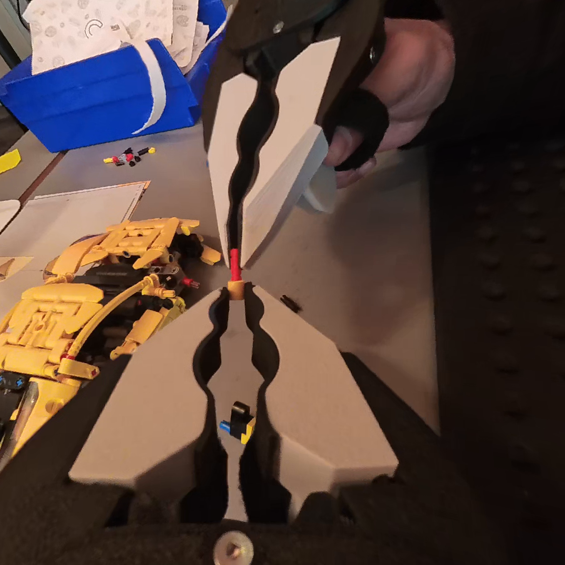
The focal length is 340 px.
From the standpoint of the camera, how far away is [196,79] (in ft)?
1.45

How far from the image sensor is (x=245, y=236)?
0.483 ft

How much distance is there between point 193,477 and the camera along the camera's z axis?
0.213 feet

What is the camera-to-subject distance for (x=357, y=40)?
0.15m

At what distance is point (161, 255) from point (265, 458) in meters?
0.20

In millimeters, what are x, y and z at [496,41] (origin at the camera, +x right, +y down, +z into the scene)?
(122, -138, 234)

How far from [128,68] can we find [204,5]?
0.21m

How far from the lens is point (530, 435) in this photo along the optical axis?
15.2 cm

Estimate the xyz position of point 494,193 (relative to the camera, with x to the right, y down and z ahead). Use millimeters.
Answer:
(136, -55, 249)

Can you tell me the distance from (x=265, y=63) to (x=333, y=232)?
0.13 metres

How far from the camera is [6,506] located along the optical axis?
49mm

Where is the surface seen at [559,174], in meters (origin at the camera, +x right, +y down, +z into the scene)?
(0.173, -0.066, 0.249)

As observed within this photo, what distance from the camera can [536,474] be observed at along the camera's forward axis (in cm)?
14.2

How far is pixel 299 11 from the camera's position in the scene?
168 millimetres

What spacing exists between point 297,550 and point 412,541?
20 millimetres

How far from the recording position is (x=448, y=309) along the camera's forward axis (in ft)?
0.68

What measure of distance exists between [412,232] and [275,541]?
0.823 feet
